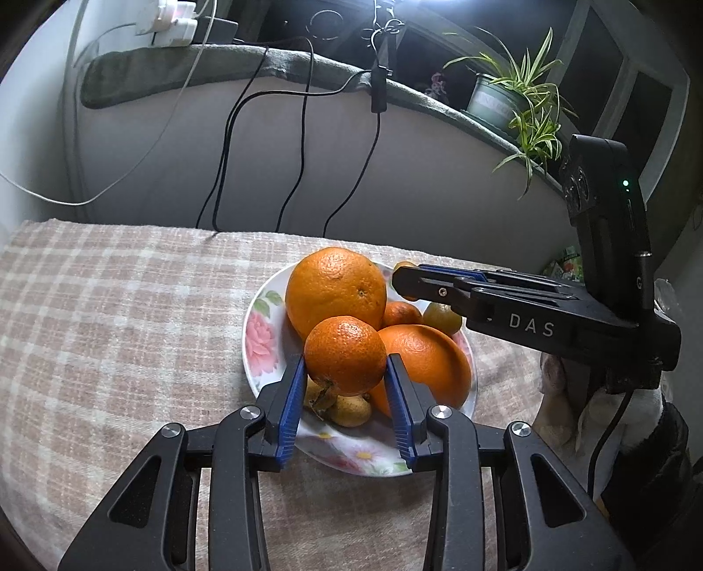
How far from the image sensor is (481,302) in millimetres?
107

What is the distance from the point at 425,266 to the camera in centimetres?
18.9

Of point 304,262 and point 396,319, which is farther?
point 396,319

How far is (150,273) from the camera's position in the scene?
0.191m

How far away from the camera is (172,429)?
0.063 metres

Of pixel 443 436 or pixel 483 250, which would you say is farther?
pixel 483 250

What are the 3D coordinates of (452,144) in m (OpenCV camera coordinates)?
(0.172, -0.239, 0.367)

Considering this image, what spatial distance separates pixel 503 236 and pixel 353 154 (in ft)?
1.336

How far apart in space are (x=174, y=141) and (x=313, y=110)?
0.658 ft

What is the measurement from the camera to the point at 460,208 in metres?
0.468

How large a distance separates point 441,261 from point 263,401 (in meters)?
0.331

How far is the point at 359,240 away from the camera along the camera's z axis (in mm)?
485

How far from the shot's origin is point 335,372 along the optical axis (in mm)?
102

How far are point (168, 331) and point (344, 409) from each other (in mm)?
138

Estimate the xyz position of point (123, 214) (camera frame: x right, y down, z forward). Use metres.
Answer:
(-0.376, -0.131, 0.326)

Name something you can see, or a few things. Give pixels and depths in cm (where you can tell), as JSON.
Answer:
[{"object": "potted spider plant", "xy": [514, 106], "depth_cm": 34.2}, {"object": "beige checked tablecloth", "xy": [110, 330]}, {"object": "greenish-brown round fruit", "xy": [442, 316], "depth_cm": 20.0}, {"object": "mandarin", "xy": [345, 355], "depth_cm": 10.2}, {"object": "small yellowish-brown fruit", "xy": [349, 409], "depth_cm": 14.8}]

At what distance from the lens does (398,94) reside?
0.969 feet

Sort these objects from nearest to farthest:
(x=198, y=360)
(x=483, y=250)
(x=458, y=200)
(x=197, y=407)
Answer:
(x=197, y=407), (x=198, y=360), (x=458, y=200), (x=483, y=250)
